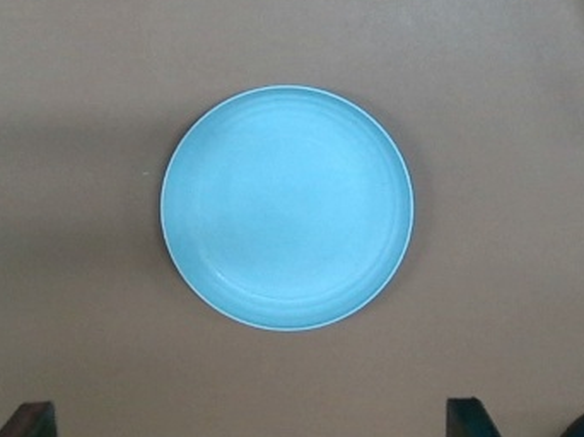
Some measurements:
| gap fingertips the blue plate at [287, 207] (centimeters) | 37.8 |
